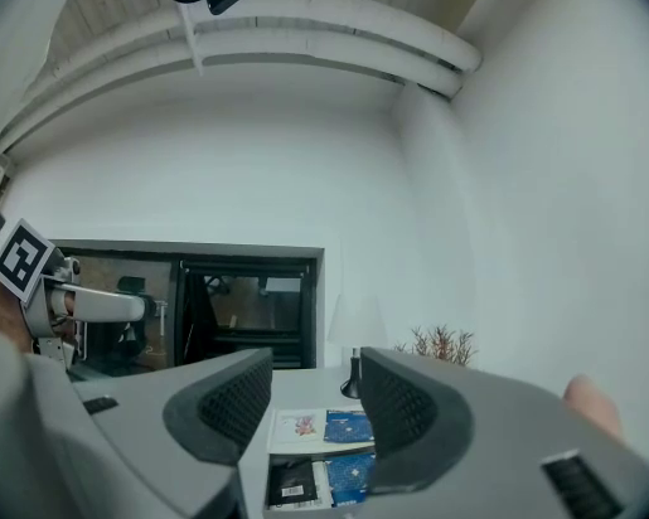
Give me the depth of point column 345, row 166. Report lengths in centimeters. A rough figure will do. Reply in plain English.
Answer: I'd estimate 110 cm.
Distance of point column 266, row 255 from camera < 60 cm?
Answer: no
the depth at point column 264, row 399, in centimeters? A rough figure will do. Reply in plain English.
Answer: About 9 cm.
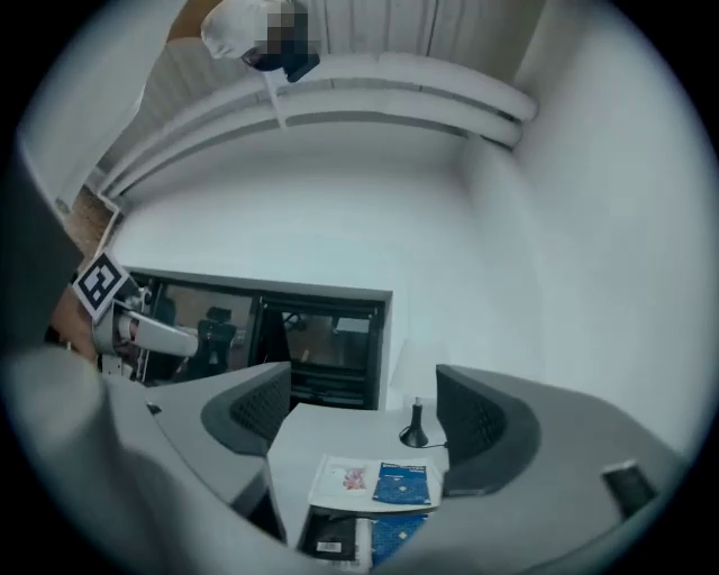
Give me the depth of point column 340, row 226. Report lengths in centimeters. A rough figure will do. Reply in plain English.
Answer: I'd estimate 100 cm.
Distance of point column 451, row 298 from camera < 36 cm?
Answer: no
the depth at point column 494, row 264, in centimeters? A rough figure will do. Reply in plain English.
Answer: About 82 cm.
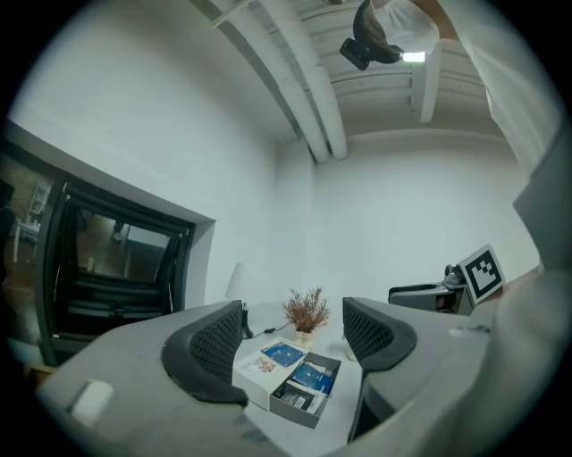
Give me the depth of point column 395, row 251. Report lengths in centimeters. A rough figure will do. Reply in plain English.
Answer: I'd estimate 93 cm.
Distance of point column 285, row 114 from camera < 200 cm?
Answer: yes
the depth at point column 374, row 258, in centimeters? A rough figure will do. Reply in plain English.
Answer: About 100 cm.
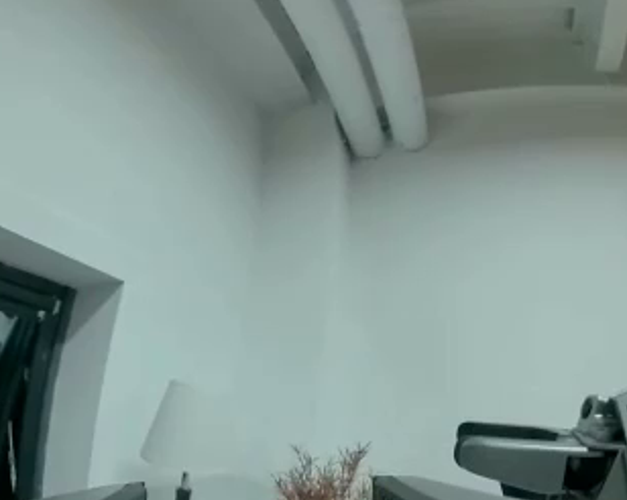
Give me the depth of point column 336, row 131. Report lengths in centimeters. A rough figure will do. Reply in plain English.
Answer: I'd estimate 151 cm.
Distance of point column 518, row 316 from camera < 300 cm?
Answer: yes
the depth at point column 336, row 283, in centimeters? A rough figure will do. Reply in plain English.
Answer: About 120 cm.
